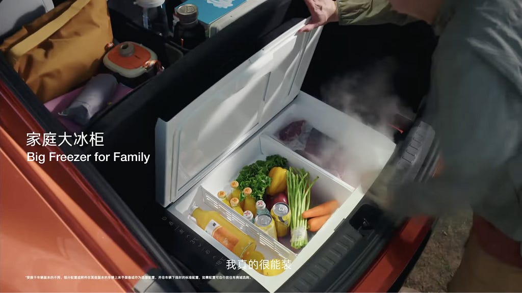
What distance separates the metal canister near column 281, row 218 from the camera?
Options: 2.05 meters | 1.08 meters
2.05 meters
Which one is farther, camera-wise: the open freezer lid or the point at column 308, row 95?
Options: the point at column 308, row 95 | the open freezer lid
the point at column 308, row 95
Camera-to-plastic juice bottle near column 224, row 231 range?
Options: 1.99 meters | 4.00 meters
1.99 meters
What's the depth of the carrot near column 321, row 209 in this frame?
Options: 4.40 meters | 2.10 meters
2.10 meters
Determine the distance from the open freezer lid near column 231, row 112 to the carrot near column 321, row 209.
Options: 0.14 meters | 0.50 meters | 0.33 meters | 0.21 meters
0.50 meters
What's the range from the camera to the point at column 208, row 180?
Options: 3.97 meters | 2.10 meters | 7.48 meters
2.10 meters
